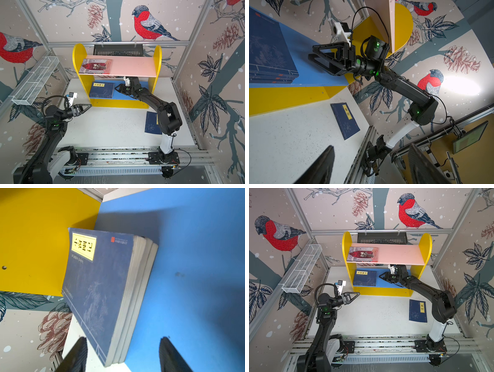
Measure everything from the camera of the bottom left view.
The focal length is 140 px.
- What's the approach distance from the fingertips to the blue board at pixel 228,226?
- Estimated 4.7 cm.
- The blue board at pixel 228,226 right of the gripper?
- Yes.
